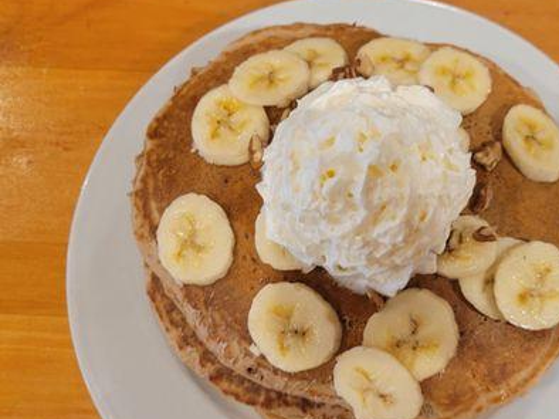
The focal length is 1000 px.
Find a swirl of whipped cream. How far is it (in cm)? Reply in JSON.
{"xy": [368, 182], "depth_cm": 32.2}
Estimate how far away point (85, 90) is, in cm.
47.7
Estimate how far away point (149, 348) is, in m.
0.416
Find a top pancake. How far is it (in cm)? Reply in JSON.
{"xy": [234, 191], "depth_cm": 38.5}
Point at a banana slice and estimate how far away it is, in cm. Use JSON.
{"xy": [414, 331], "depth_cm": 36.8}
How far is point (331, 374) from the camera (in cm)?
37.4
